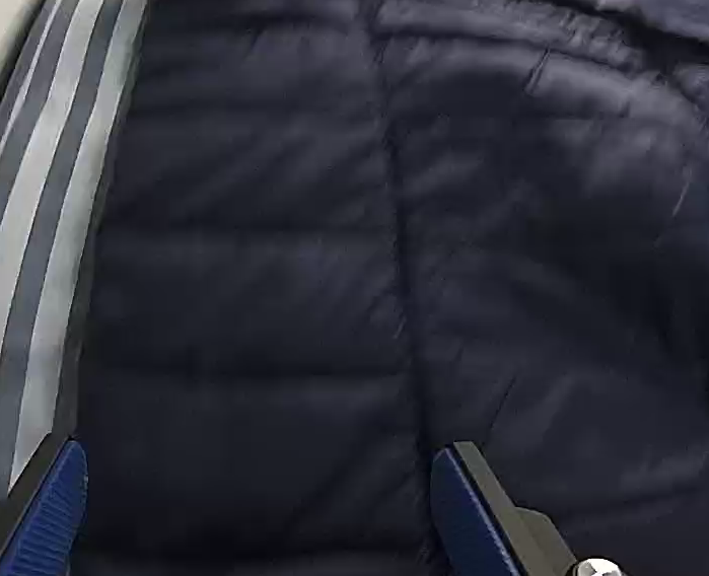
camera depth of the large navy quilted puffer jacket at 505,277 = 0.23 m.
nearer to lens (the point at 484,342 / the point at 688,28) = The point at 484,342.
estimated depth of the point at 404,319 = 0.22 m.
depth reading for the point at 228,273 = 0.21 m.
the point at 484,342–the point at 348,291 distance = 0.05 m.
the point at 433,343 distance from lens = 0.22 m.
